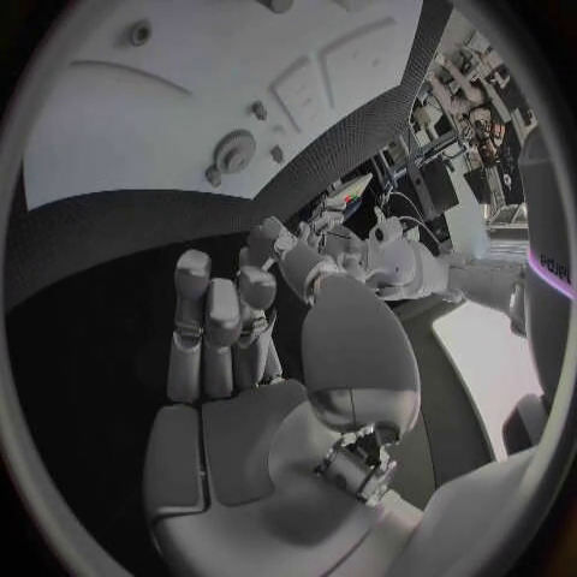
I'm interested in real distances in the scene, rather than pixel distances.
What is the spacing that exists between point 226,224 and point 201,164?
23.4cm

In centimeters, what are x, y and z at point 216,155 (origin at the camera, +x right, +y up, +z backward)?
(-8.6, 13.6, -17.1)

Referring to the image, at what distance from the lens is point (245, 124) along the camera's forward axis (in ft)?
0.526

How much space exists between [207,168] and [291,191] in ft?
1.053

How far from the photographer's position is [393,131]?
1.178ft

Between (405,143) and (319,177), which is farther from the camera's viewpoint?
(405,143)

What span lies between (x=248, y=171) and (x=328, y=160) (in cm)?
26.2

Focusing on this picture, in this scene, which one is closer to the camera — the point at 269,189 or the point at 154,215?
the point at 154,215

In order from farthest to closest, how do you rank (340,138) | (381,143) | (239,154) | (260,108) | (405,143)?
(405,143) > (381,143) > (340,138) > (239,154) > (260,108)

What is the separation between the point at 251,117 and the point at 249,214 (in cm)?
29.3

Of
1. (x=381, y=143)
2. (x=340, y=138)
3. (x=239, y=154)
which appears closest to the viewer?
(x=239, y=154)

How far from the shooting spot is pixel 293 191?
476 mm

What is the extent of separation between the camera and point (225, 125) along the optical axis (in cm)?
14.5

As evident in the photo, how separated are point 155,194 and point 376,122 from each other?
480mm

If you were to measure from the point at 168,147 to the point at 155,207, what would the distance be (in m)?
0.091

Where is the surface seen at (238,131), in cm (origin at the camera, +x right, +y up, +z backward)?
(-5.7, 15.8, -16.3)

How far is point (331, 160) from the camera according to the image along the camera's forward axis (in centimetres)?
39.9

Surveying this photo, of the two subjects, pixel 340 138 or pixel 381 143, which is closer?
pixel 340 138

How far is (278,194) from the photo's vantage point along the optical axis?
16.98 inches

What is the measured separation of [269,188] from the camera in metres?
0.370

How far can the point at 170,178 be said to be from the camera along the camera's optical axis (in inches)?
6.23

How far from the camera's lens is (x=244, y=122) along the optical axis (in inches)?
6.13

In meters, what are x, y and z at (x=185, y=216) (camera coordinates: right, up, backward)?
(-0.182, 0.106, -0.258)
